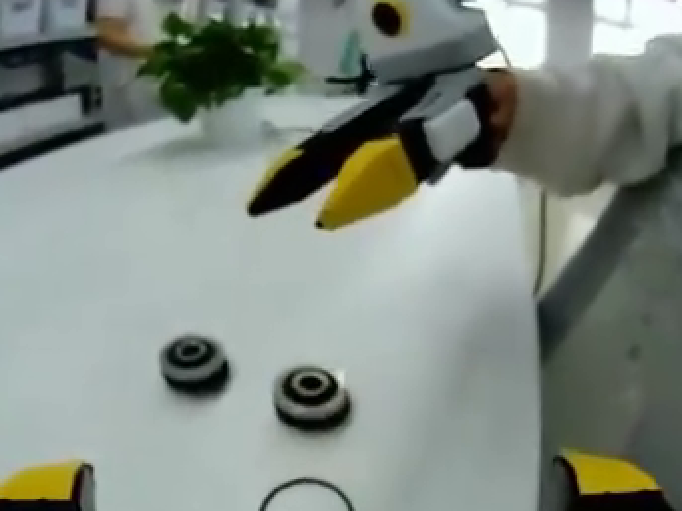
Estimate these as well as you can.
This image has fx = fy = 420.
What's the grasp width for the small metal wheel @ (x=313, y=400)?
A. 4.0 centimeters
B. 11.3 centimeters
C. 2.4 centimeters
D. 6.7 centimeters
A.
